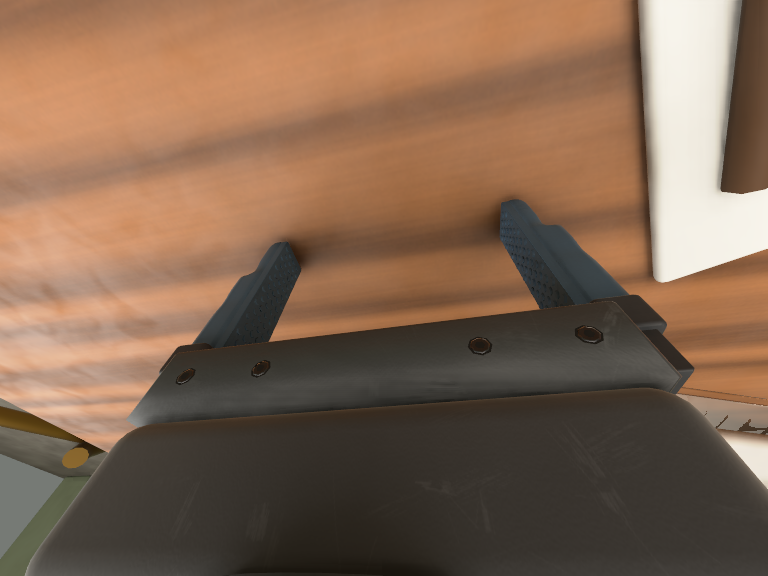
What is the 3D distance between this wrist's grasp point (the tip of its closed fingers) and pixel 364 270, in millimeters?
27

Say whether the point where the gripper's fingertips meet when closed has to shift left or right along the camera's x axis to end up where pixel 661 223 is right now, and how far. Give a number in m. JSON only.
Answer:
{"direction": "right", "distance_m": 0.127}

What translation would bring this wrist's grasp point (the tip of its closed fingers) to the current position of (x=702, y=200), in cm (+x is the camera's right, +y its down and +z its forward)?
(13.7, -1.3, -2.5)

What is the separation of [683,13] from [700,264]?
0.116 meters

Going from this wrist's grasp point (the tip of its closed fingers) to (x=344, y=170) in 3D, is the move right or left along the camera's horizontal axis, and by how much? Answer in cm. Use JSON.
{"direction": "left", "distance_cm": 2.2}

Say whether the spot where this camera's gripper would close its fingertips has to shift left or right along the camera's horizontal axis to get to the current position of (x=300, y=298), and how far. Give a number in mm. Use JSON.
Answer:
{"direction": "left", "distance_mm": 58}

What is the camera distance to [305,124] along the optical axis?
4.70 inches

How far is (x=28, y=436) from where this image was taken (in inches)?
84.88

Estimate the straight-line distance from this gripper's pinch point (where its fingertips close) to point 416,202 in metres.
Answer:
0.023

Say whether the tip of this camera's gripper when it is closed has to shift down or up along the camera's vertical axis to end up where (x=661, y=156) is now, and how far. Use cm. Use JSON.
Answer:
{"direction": "up", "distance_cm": 2.8}

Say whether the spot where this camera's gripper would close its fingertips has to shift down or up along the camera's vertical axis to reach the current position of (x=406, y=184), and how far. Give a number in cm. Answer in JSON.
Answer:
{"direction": "up", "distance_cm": 2.3}

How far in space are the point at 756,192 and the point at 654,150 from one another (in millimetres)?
54

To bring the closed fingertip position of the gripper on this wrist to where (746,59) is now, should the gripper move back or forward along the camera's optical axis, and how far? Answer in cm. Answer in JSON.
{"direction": "back", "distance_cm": 5.9}

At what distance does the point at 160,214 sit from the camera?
14.8 centimetres

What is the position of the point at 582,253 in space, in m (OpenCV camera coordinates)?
(0.066, -0.011, 0.094)

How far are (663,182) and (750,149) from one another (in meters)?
0.024

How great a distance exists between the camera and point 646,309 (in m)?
0.070

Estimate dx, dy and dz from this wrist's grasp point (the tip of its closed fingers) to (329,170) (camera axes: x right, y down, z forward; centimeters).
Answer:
(-2.9, -2.8, -2.0)

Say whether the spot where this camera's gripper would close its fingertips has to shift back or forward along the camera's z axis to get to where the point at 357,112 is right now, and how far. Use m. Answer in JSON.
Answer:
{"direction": "back", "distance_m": 0.035}

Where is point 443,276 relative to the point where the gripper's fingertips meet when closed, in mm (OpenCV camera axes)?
(31, 19, 16)
